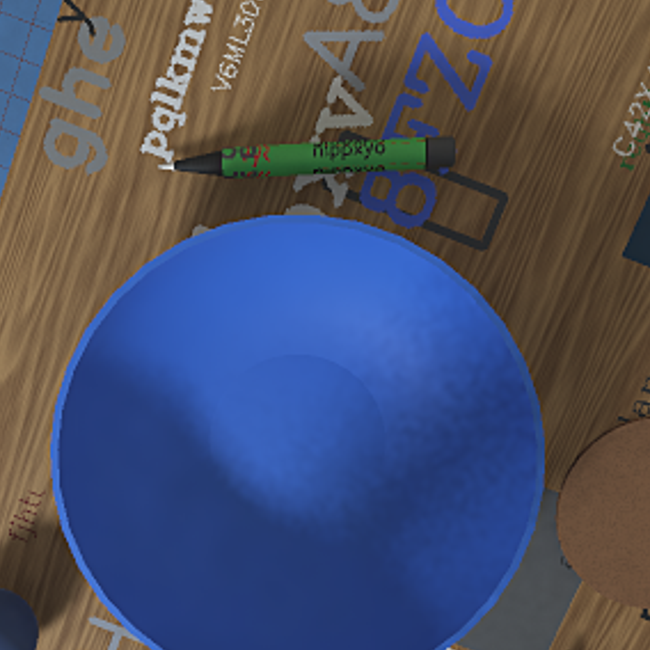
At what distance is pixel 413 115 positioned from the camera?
0.416 meters

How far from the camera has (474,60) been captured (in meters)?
0.415

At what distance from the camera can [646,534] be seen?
1.396 ft

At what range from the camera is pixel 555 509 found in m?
0.429

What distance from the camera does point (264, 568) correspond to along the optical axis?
1.378 ft

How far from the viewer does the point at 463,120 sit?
0.416 metres
